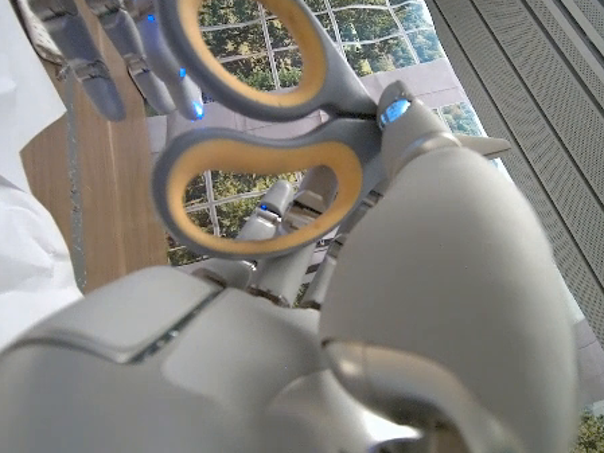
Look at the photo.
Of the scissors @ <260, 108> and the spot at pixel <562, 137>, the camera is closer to the scissors @ <260, 108>.
